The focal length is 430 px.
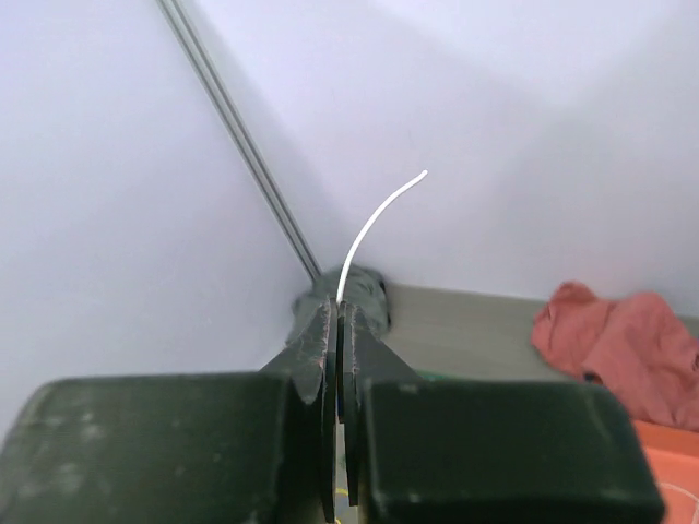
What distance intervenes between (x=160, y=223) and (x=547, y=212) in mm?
695

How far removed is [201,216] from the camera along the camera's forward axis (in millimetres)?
877

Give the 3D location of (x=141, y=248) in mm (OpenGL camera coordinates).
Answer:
(-386, 24, -782)

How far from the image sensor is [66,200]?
2.227 ft

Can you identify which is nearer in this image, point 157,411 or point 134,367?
point 157,411

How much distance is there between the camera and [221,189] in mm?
910

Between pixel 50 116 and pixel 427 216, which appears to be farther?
pixel 427 216

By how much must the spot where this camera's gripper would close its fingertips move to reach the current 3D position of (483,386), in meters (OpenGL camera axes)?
(0.013, 0.008, 0.116)

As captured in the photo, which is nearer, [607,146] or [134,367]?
[607,146]

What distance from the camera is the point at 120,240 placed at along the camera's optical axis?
2.465ft

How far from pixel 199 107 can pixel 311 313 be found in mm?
502

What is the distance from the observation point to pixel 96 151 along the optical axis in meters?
0.710

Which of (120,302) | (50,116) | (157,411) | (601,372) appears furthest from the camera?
(120,302)

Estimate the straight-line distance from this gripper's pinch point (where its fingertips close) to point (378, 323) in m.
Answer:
0.783

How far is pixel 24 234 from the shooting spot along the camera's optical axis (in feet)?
2.095

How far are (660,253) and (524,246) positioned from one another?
202mm

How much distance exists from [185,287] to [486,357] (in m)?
0.601

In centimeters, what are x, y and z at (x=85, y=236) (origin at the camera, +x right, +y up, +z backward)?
(-44.2, 4.2, -70.6)

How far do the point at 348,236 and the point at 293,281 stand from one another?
0.206 meters

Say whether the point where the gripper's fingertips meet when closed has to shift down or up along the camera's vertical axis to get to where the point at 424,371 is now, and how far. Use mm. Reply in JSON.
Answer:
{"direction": "down", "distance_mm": 190}

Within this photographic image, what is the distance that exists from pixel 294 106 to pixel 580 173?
514mm

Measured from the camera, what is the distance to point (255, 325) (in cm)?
101.2

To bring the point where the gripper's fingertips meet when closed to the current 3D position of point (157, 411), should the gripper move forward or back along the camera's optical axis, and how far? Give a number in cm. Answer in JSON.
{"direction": "back", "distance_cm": 11.7}

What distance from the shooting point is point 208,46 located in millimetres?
820

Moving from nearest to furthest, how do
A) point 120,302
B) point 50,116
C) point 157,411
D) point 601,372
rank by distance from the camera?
point 157,411 < point 601,372 < point 50,116 < point 120,302

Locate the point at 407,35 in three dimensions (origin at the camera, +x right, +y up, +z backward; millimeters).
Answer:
(83, 330, -620)

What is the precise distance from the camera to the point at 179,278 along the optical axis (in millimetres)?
849
